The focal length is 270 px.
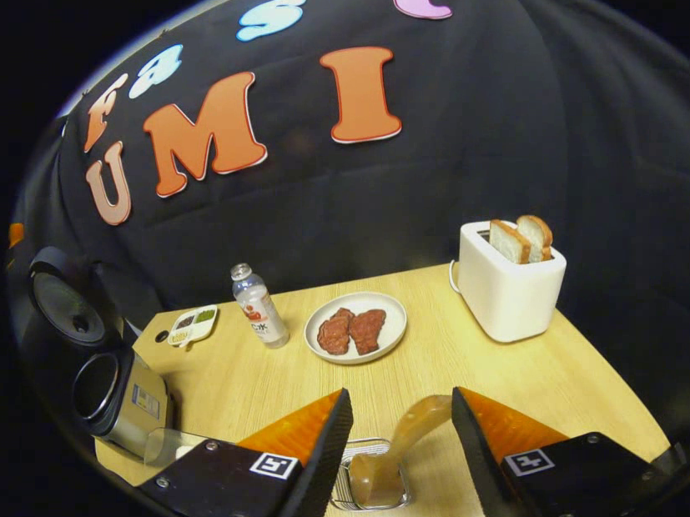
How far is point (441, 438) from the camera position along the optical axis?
245mm

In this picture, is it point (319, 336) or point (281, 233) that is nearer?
point (319, 336)

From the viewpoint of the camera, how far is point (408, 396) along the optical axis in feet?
1.070

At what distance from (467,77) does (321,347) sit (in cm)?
75.0

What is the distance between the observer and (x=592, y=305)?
19.07 inches

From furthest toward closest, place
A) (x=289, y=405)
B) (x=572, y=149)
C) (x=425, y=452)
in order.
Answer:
(x=572, y=149), (x=289, y=405), (x=425, y=452)

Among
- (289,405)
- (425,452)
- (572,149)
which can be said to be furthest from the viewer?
(572,149)

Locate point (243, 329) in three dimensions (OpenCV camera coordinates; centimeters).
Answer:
(-25.1, 18.6, 59.0)

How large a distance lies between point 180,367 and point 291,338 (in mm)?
305

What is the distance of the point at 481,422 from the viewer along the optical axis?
0.085m

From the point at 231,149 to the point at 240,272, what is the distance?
35.4 centimetres

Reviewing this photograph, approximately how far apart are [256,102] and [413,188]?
1.488ft

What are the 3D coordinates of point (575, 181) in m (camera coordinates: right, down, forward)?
(0.589, -0.253, 0.483)

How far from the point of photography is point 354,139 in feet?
1.804

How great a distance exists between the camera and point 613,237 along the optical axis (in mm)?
392

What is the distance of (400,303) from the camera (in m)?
0.499

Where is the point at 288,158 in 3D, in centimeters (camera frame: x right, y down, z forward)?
(-14.0, -26.1, 57.2)

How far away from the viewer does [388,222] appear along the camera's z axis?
641 millimetres

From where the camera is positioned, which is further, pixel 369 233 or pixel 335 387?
pixel 369 233

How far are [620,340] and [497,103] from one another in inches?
30.49

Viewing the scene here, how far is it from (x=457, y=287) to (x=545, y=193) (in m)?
0.412

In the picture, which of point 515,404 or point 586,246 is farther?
point 586,246

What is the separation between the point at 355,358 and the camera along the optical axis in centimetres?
39.8
